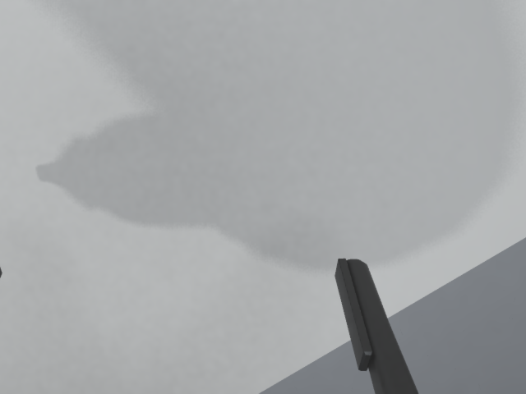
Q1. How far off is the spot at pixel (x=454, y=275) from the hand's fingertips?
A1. 4.2 in

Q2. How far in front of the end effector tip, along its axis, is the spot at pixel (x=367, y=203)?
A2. 1.5 in

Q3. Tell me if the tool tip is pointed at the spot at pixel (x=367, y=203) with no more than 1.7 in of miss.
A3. nope

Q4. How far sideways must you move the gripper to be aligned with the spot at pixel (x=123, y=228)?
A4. left: 0.6 in

